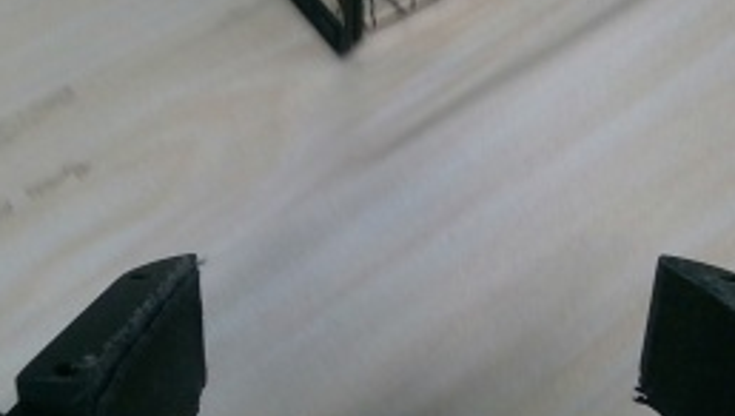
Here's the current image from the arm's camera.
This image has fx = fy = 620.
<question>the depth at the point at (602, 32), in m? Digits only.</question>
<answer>0.189</answer>
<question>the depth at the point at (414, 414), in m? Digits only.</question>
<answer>0.143</answer>
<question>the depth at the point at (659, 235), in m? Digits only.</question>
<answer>0.160</answer>
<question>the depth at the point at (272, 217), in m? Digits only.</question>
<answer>0.166</answer>
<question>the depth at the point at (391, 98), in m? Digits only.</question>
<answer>0.182</answer>
